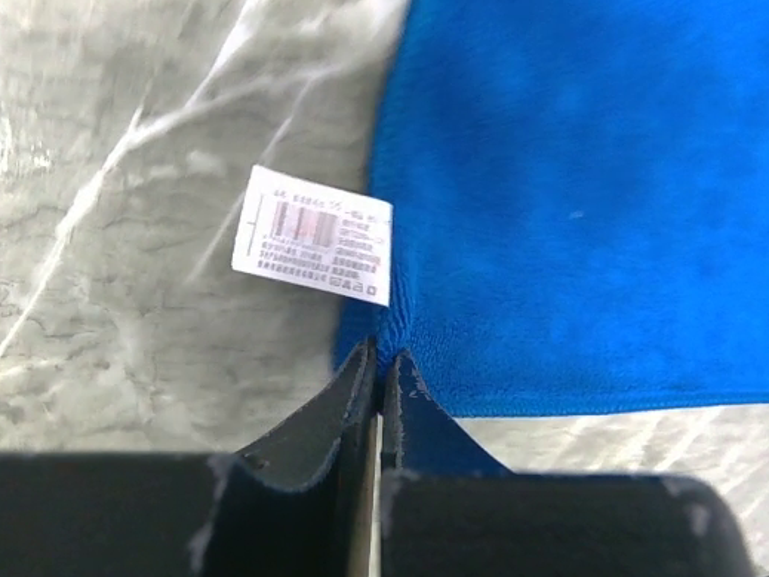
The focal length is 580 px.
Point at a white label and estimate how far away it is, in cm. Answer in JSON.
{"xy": [307, 233], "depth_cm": 15.1}
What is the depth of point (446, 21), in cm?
14.6
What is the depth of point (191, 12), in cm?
12.3
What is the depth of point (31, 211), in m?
0.126
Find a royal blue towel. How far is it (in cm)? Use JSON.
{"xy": [628, 152], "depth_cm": 18.9}
